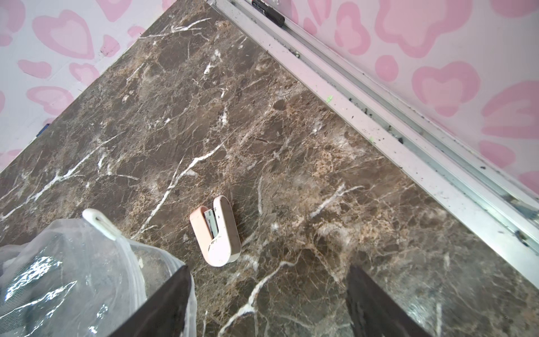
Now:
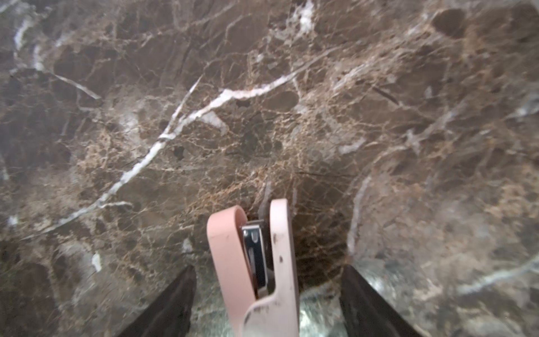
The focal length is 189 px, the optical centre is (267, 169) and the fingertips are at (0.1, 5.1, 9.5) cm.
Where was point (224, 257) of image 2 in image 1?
[197, 227]
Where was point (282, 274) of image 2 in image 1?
[220, 223]
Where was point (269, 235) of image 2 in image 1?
[213, 210]
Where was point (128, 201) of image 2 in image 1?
[155, 224]
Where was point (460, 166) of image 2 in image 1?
[297, 159]
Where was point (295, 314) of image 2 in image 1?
[228, 238]
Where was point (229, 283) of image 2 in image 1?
[200, 237]
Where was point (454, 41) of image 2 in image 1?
[282, 111]
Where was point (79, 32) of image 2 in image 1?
[128, 152]
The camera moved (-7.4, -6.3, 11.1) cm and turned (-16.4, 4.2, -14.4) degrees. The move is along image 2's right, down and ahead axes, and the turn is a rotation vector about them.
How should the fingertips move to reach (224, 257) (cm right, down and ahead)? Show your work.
Match in image 1: (197, 227)
Lens distortion: small
Corrected for the turn = (197, 227) rotated by (16.4, -4.2, 14.4) degrees = (178, 152)
Shift in y = 152 − 257 = -105 px
Pixels from centre = 152 − 169 = -17 px
Depth = (focal length × move down − pixels from centre × move ahead) / shift = (189 × (-6.3) − (-17) × 11.1) / (-105) = (-1190.7 − (-188.7)) / (-105) = -1002 / (-105) = 9.5 cm
Right of the camera ≈ -2.2 cm
Down from the camera ≈ 4.2 cm
Offset = (right, down, depth) − fingertips = (-2.2, 4.2, 9.5) − (0.1, 5.1, 9.5) = (-2.3, -0.9, 0.0) cm
Would the fingertips close on that exact spot? maybe
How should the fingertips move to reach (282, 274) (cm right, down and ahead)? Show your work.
Match in image 1: (220, 223)
Lens distortion: small
Corrected for the turn = (220, 223) rotated by (16.4, -4.2, 14.4) degrees = (201, 154)
Shift in y = 154 − 274 = -120 px
Pixels from centre = 154 − 169 = -15 px
Depth = (focal length × move down − pixels from centre × move ahead) / shift = (189 × (-6.3) − (-15) × 11.1) / (-120) = (-1190.7 − (-166.5)) / (-120) = -1024.2 / (-120) = 8.5 cm
Right of the camera ≈ 0.7 cm
Down from the camera ≈ 4.4 cm
Offset = (right, down, depth) − fingertips = (0.7, 4.4, 8.5) − (0.1, 5.1, 9.5) = (0.6, -0.7, -1.0) cm
Would the fingertips close on that exact spot? maybe
